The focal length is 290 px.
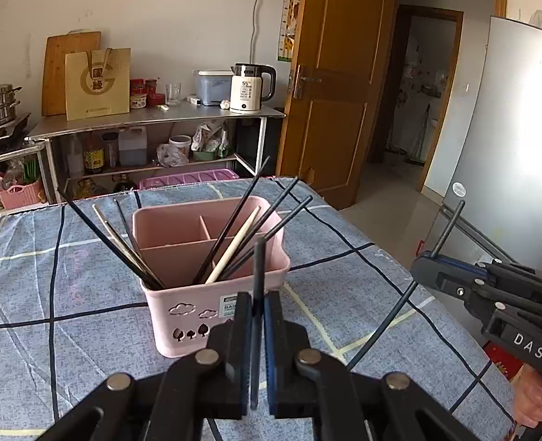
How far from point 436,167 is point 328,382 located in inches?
121.97

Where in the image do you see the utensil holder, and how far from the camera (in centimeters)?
[214,274], 25.1 centimeters

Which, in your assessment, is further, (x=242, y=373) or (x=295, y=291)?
(x=295, y=291)

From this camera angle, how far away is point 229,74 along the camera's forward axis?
131.6cm

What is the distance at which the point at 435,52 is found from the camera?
261.0cm

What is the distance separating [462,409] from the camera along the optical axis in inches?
9.59

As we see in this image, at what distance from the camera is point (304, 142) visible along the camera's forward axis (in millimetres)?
1552

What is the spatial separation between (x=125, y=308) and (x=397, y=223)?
2.162 metres

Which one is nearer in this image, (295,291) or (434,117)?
(295,291)

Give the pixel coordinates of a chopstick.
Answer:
(258, 279)

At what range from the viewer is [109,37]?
1094 millimetres

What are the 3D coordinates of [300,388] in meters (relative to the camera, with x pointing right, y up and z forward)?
(0.009, -0.047, 0.070)

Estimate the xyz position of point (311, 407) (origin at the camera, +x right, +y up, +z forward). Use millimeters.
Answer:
(12, -51, 66)

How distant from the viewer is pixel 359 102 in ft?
5.415

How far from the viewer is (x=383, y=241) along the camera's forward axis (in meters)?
1.869

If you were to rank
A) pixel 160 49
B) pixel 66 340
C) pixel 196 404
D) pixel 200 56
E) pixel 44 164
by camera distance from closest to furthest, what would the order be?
pixel 196 404, pixel 66 340, pixel 44 164, pixel 160 49, pixel 200 56

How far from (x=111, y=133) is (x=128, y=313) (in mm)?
1327

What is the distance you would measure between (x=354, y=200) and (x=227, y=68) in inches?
54.24

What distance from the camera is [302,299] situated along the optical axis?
38.9 centimetres
